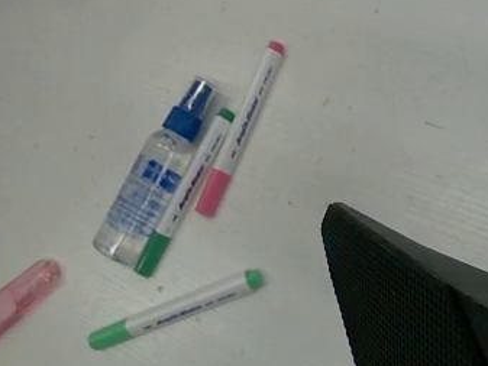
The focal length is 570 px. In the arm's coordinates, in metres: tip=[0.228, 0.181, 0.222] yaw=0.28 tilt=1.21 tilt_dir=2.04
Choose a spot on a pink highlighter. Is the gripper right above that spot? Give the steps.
Pink highlighter: at (2, 310)
Spot straight below the gripper: (319, 262)
Offset right in the picture ≈ -0.221 m
Offset up in the picture ≈ -0.027 m
Picture right, in the arm's axes = (cos(yaw), sin(yaw)) = (cos(0.28), sin(0.28)) = (0.961, 0.276)
Picture up, in the arm's axes = (-sin(yaw), cos(yaw)) = (-0.276, 0.961)
Move = offset right · picture right + offset up · picture up = -0.221 · (0.961, 0.276) + (-0.027) · (-0.276, 0.961) = (-0.205, -0.087) m
New position = tip + move = (0.228, 0.181) + (-0.205, -0.087) = (0.023, 0.094) m
Distance to move = √((-0.205)² + (-0.087)²) = 0.223 m
Lined up (within 0.02 m)? 0.223 ≥ 0.02, so no
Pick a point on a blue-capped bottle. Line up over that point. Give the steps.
Blue-capped bottle: at (154, 178)
Spot straight below the gripper: (319, 262)
Offset right in the picture ≈ -0.098 m
Offset up in the picture ≈ 0.055 m
Picture right, in the arm's axes = (cos(yaw), sin(yaw)) = (cos(0.28), sin(0.28)) = (0.961, 0.276)
Picture up, in the arm's axes = (-sin(yaw), cos(yaw)) = (-0.276, 0.961)
Move = offset right · picture right + offset up · picture up = -0.098 · (0.961, 0.276) + 0.055 · (-0.276, 0.961) = (-0.109, 0.026) m
New position = tip + move = (0.228, 0.181) + (-0.109, 0.026) = (0.119, 0.207) m
Distance to move = √((-0.109)² + 0.026²) = 0.112 m
Lined up before moving (within 0.02 m)? 0.112 ≥ 0.02, so no
